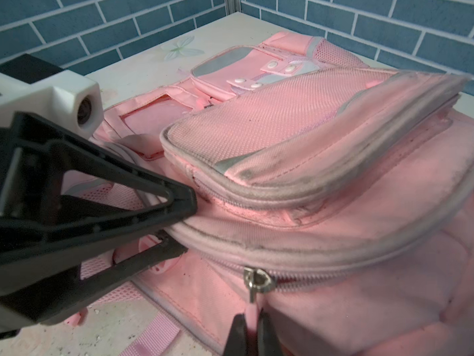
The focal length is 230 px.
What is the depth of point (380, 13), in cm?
40.2
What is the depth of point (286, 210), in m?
0.103
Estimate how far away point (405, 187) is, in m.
0.115
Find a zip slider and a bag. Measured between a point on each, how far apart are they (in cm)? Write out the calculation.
Zip slider: at (258, 281), depth: about 9.2 cm
Bag: at (358, 194), depth: about 11.3 cm
Offset across the image: about 6.1 cm
Depth offset = 11.3 - 9.2 = 2.1 cm
Straight-line distance = sqrt(offset across the image^2 + depth offset^2) = sqrt(6.1^2 + 2.1^2) = 6.5 cm
